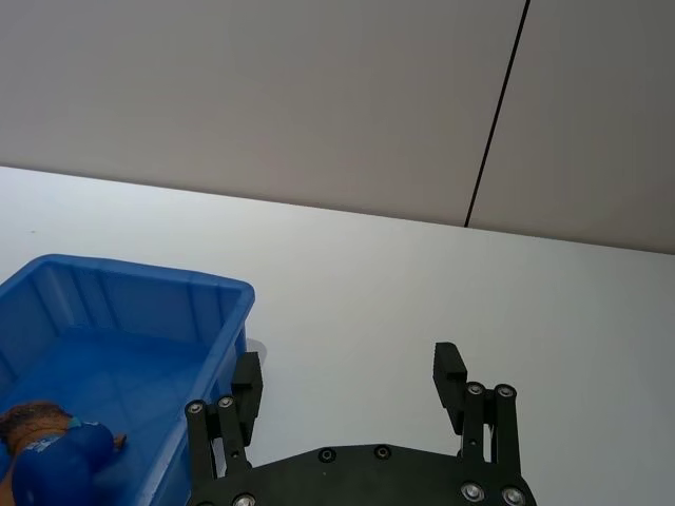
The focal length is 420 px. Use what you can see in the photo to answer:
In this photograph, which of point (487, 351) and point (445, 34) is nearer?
point (487, 351)

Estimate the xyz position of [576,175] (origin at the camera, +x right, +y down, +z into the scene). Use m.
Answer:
(0.278, -0.090, 0.477)

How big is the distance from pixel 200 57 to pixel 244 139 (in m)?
0.10

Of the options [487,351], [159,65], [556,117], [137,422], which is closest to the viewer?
[137,422]

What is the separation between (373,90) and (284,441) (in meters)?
0.36

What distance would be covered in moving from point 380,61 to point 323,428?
362mm

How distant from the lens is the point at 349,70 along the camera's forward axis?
0.45 meters

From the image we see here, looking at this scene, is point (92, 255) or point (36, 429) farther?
point (92, 255)

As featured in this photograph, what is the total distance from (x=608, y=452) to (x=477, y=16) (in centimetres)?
39.5

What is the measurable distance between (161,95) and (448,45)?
0.33 m

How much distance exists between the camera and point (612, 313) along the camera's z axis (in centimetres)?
42.1

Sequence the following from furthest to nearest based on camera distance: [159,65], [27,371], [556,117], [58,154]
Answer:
[58,154], [159,65], [556,117], [27,371]

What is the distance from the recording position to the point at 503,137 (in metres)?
0.46

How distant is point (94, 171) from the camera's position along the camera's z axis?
0.57 metres

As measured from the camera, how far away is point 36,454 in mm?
216

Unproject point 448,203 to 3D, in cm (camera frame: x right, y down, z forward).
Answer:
(14.2, -6.3, 52.4)

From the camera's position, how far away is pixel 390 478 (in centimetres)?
10.7

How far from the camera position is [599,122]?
0.44 metres

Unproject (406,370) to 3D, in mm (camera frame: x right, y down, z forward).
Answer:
(60, 99, 350)

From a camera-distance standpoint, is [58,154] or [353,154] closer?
[353,154]

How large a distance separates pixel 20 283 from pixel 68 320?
0.06 meters

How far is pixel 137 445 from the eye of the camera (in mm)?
277

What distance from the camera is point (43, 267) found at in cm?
31.7
